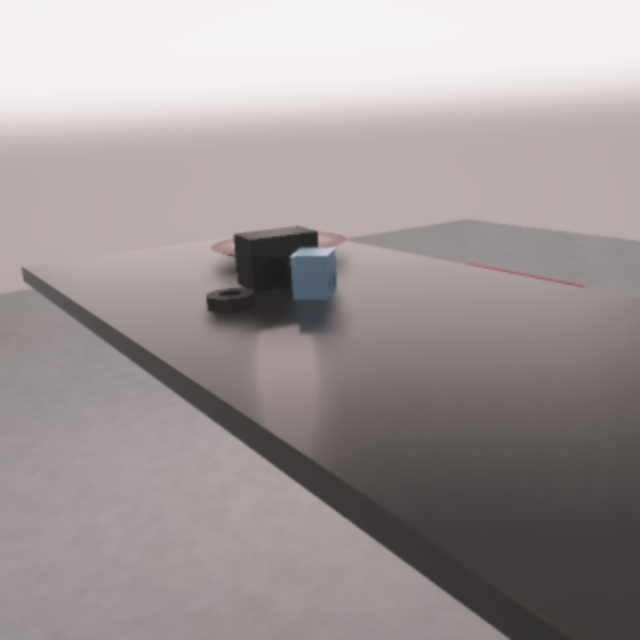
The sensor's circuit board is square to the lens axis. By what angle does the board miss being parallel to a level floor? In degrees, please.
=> 75
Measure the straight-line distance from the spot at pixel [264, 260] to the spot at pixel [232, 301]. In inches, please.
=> 5.1
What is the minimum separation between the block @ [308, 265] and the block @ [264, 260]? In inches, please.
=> 1.1
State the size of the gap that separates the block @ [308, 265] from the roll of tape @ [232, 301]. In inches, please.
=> 2.2
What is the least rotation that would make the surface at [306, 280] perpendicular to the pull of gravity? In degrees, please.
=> 90
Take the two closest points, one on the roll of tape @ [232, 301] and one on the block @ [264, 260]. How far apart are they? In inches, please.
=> 2.0
